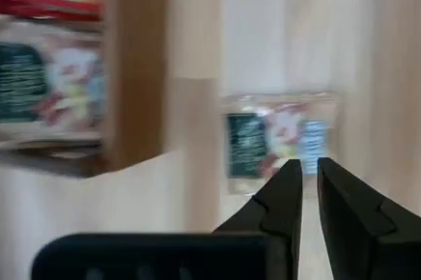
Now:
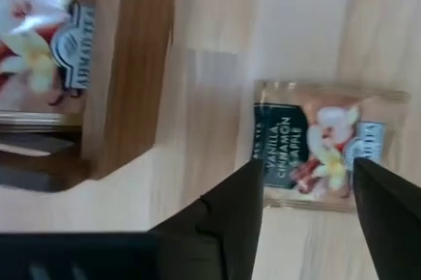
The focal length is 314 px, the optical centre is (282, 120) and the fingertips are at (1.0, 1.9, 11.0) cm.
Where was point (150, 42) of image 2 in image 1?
[149, 75]
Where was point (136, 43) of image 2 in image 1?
[136, 79]
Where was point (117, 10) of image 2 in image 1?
[118, 59]
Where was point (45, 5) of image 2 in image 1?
[81, 65]
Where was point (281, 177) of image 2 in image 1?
[250, 170]
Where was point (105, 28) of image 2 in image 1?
[112, 71]
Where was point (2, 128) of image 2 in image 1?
[61, 144]
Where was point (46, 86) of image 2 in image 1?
[85, 115]
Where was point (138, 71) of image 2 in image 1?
[141, 97]
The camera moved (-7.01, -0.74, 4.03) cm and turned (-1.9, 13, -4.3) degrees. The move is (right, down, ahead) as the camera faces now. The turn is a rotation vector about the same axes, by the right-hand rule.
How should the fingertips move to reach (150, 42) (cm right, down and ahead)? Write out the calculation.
Same point in image 1: (149, 75)
Lens distortion: small
With the camera's turn undone = (149, 75) rotated by (1.9, -13, 4.3) degrees = (58, 43)
Parallax in x = 58 - 150 = -92 px
Pixels from centre = 58 - 282 = -224 px
Depth = (focal length * move right - pixels from centre * move ahead) / parallax = (314 * (-7.01) - (-224) * 4.03) / (-92) = (-2201.14 - (-902.72)) / (-92) = -1298.42 / (-92) = 14.1 cm
Right of the camera = (x - centre x) * depth / focal length = (150 - 282) * 14.1 / 314 = -5.9 cm
Down from the camera = (y - centre y) * depth / focal length = (42 - 120) * 14.1 / 314 = -3.5 cm
Offset = (right, down, depth) - fingertips = (-5.9, -3.5, 14.1) - (1.0, 1.9, 11.0) = (-6.9, -5.4, 3.1) cm
Between the fingers? no
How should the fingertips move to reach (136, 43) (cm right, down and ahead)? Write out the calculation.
Same point in image 1: (136, 79)
Lens distortion: small
With the camera's turn undone = (136, 79) rotated by (1.9, -13, 4.3) degrees = (41, 46)
Parallax in x = 41 - 136 = -95 px
Pixels from centre = 41 - 282 = -241 px
Depth = (focal length * move right - pixels from centre * move ahead) / parallax = (314 * (-7.01) - (-241) * 4.03) / (-95) = (-2201.14 - (-971.23)) / (-95) = -1229.91 / (-95) = 12.9 cm
Right of the camera = (x - centre x) * depth / focal length = (136 - 282) * 12.9 / 314 = -6.0 cm
Down from the camera = (y - centre y) * depth / focal length = (43 - 120) * 12.9 / 314 = -3.2 cm
Offset = (right, down, depth) - fingertips = (-6.0, -3.2, 12.9) - (1.0, 1.9, 11.0) = (-7.0, -5.1, 1.9) cm
Between the fingers? no
